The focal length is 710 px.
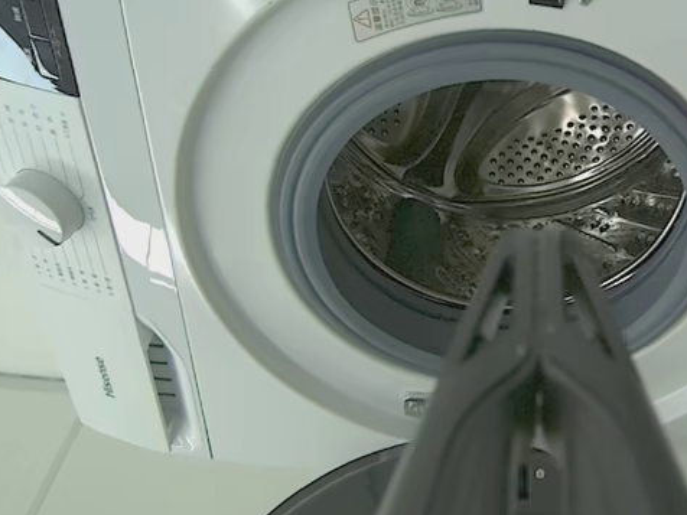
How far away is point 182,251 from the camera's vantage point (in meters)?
0.57

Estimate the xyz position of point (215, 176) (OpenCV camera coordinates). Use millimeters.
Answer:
(-86, -57, 529)

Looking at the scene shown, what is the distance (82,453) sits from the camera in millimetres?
1459

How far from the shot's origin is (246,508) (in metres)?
1.28

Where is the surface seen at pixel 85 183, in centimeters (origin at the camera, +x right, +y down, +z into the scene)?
(-17.5, -5.3, 55.3)

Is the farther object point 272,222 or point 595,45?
point 272,222

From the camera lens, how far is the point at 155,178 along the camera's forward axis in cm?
53.0

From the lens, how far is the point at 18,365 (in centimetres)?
166.9

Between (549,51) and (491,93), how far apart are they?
1.498ft

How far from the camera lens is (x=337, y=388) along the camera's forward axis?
2.246ft

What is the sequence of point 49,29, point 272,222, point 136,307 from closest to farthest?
point 49,29, point 272,222, point 136,307

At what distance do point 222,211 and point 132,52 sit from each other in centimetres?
12.9

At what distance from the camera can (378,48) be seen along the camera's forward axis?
17.51 inches

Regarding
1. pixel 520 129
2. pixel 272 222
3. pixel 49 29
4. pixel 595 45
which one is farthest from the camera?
pixel 520 129

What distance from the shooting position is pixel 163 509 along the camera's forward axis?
4.350 ft

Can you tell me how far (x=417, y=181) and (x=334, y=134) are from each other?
19.56 inches

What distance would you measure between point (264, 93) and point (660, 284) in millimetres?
337

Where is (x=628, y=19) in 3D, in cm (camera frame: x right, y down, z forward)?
(16.7, -14.3, 39.6)

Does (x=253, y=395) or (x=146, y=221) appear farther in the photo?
(x=253, y=395)

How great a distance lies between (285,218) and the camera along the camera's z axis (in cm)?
54.7

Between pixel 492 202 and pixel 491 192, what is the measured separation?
17 mm

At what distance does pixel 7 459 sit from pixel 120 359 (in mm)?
945

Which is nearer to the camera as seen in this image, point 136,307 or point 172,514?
point 136,307
